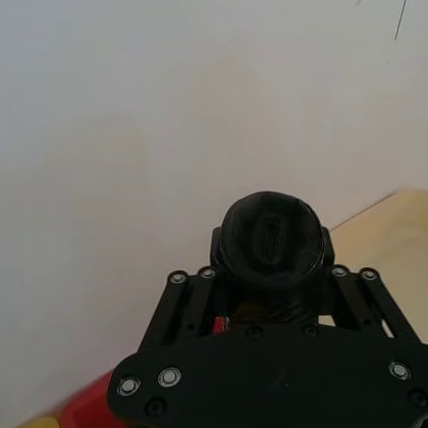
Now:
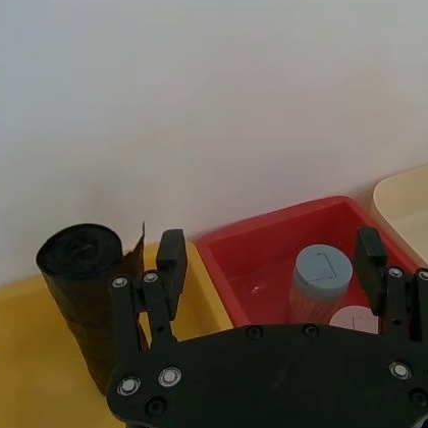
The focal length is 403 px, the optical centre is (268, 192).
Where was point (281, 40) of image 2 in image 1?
[83, 192]
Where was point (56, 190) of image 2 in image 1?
out of view
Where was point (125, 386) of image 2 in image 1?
on the gripper
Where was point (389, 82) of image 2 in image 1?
[233, 190]
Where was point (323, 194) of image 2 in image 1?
hidden
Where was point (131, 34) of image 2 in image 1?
out of view
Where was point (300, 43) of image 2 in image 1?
[109, 188]
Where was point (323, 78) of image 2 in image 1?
[152, 211]
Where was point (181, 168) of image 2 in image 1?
out of view
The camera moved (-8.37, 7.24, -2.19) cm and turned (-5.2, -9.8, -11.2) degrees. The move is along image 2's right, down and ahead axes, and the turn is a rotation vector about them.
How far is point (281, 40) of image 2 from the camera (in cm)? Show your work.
Match in image 1: (83, 192)
Lens distortion: small
Without the rotation = (83, 192) rotated by (5.2, 9.8, 11.2) degrees = (166, 129)
Shift in x = 166 - 281 = -115 px
Pixels from centre = 166 - 268 = -102 px
Depth = (focal length * move right - pixels from centre * move ahead) / shift = (403 * (-8.37) - (-102) * (-2.19)) / (-115) = (-3373.11 - 223.38) / (-115) = -3596.49 / (-115) = 31.3 cm
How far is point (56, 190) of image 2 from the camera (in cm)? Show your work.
Match in image 1: out of view, so can't triangulate
Depth ≈ 29.6 cm
